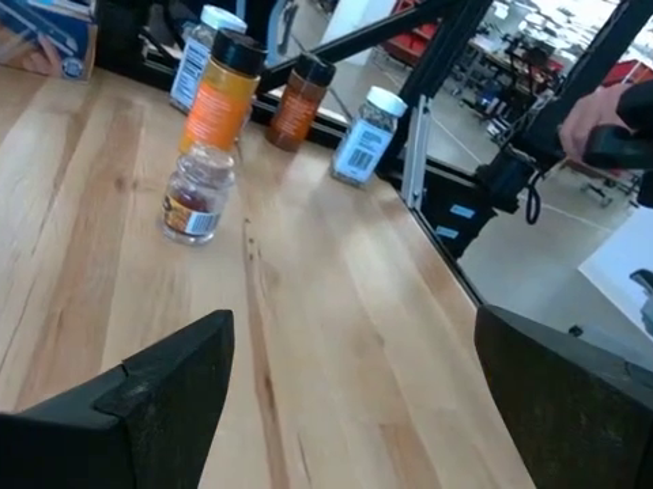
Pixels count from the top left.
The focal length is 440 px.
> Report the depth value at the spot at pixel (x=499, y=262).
2.454 m
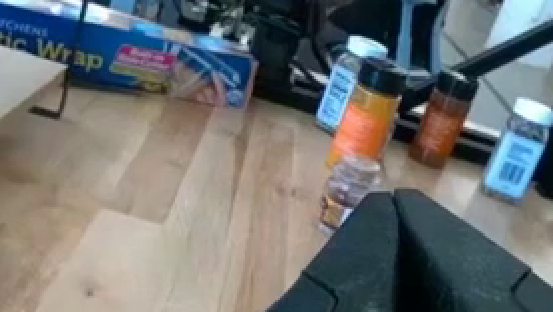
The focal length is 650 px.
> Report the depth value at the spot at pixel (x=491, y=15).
4.231 m
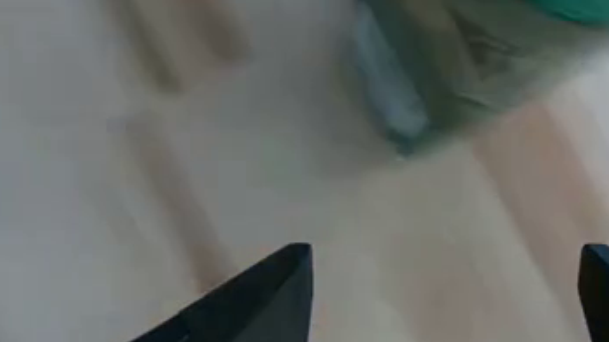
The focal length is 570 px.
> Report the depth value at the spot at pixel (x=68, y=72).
0.170 m
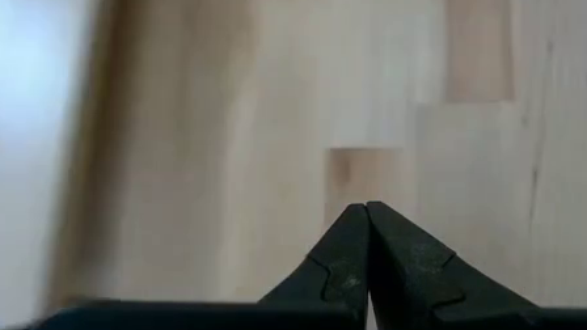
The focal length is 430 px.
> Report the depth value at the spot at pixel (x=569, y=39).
0.177 m
